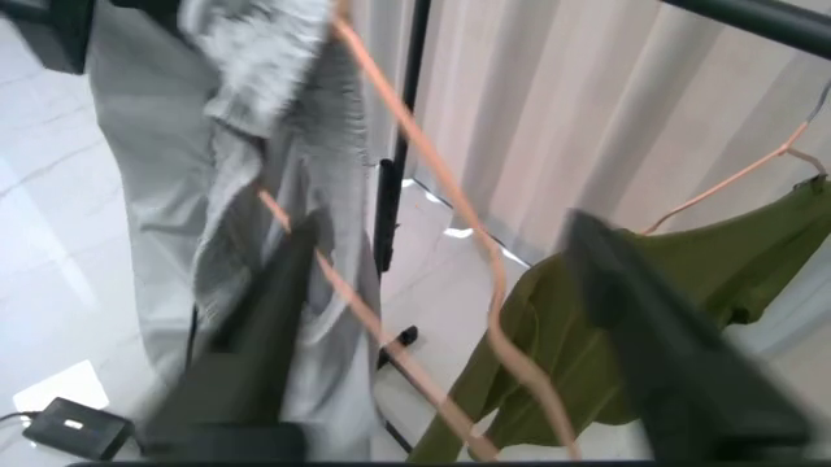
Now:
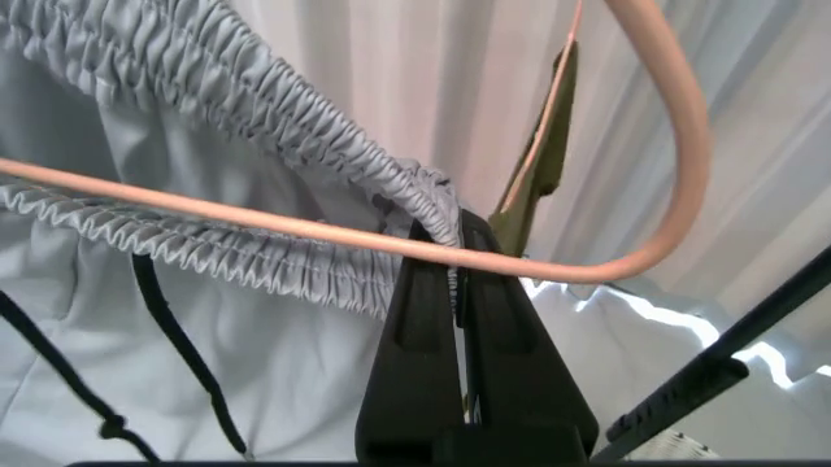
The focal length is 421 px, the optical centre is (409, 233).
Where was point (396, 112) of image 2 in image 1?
[552, 163]
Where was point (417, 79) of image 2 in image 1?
[583, 139]
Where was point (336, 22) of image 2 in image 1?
[525, 71]
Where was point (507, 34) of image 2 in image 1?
[690, 120]
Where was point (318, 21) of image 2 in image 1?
[509, 66]
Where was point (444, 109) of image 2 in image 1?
[601, 173]
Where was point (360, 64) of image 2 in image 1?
[533, 112]
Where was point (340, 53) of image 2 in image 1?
[518, 98]
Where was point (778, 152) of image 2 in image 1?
out of view
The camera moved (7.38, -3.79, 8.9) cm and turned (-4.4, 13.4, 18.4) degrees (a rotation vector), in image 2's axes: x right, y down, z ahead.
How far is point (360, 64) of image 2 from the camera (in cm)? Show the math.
In image 1: (533, 112)
Lens distortion: small
Corrected for the turn = (533, 112) rotated by (4.4, -13.4, -18.4) degrees = (386, 63)
Parallax in x = 386 - 360 = 26 px
Pixels from centre = 386 - 409 = -23 px
Depth = (focal length * move right - pixels from centre * move ahead) / parallax = (421 * 7.38 - (-23) * 8.9) / 26 = (3106.98 - (-204.7)) / 26 = 3311.68 / 26 = 127.4 cm
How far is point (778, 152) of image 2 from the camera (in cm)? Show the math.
In image 1: out of view, so can't triangulate
Estimated depth ~ 93.7 cm
